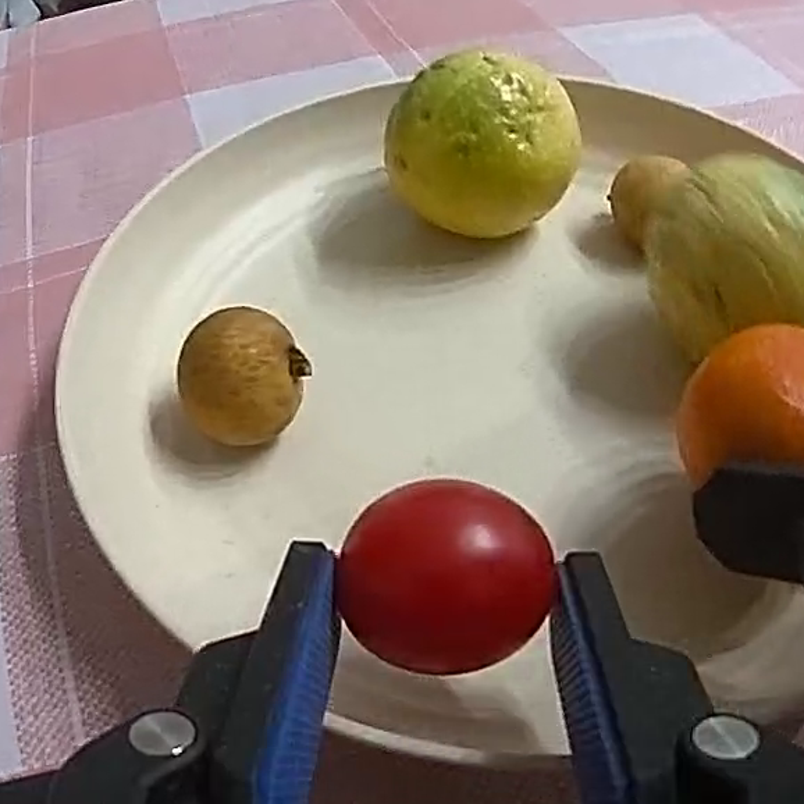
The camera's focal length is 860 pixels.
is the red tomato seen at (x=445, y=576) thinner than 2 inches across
yes
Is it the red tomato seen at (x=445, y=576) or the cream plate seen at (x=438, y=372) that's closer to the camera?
the red tomato
